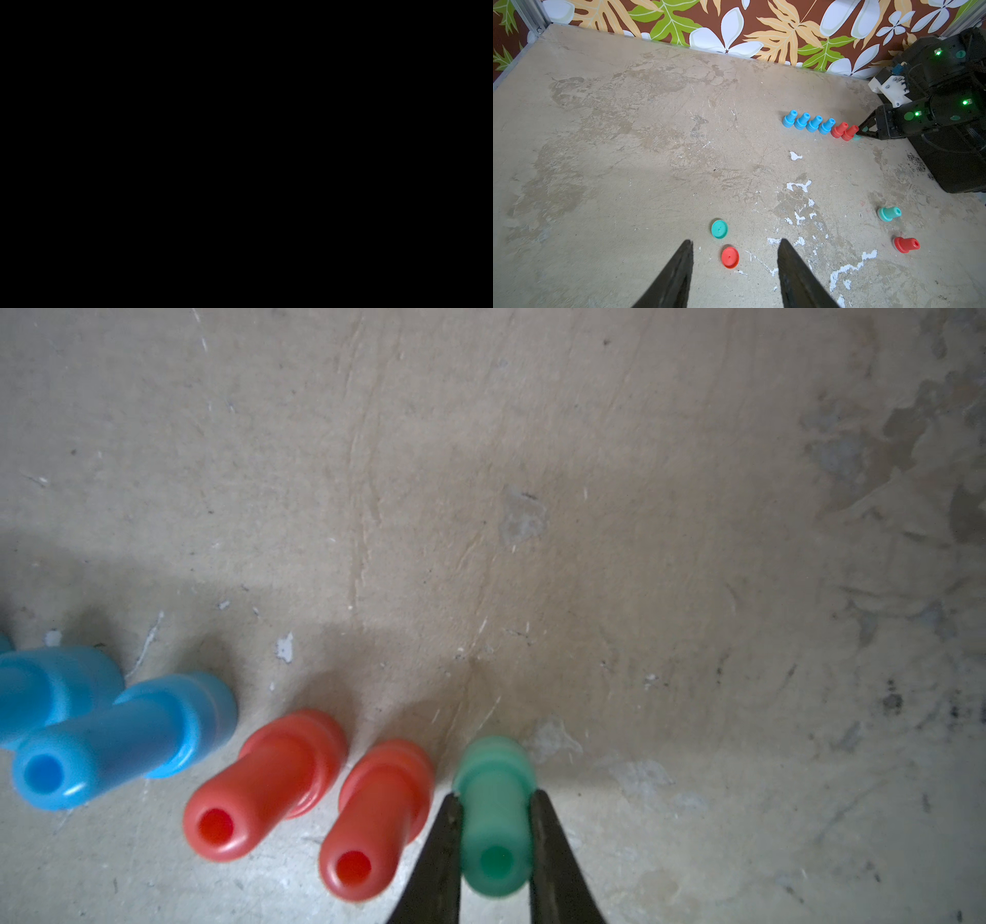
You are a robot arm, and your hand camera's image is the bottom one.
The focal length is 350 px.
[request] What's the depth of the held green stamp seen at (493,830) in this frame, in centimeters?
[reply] 7.7 cm
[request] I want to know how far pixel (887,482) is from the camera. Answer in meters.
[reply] 0.118 m
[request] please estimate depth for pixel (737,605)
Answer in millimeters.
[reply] 117 mm
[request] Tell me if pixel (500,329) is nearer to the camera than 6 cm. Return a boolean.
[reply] false
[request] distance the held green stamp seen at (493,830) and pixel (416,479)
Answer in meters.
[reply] 0.095 m
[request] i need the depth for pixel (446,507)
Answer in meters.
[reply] 0.112 m
